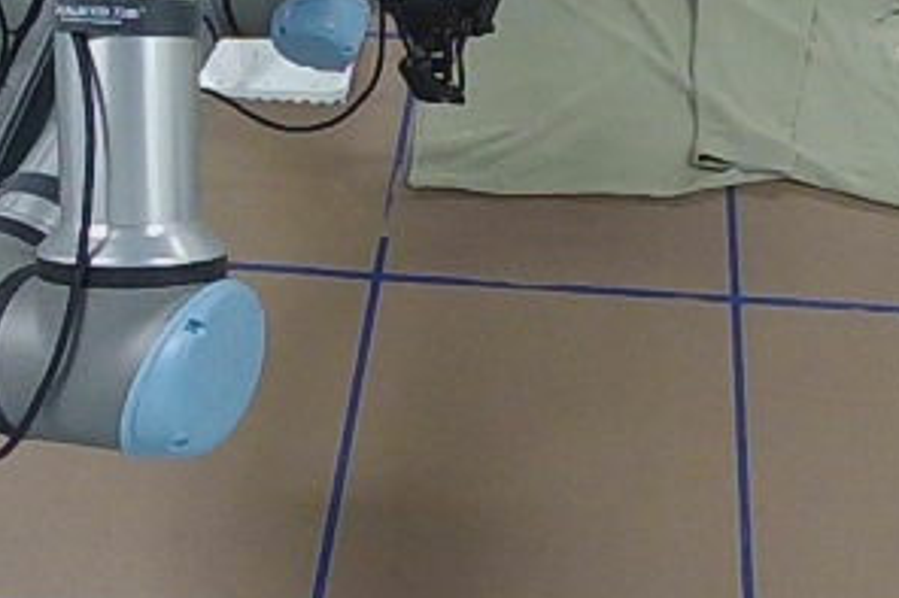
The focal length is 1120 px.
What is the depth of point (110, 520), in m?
1.085
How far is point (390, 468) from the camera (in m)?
1.117
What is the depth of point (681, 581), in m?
1.048
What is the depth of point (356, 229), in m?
1.293
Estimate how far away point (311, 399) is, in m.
1.161
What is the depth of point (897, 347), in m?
1.201
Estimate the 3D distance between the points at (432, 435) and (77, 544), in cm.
35.3
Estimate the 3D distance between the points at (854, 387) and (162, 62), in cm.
79.1
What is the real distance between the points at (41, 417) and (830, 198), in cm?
92.6
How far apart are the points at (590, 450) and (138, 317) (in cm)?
56.1
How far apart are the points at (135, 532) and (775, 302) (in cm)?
70.4
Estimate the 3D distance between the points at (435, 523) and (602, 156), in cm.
51.0
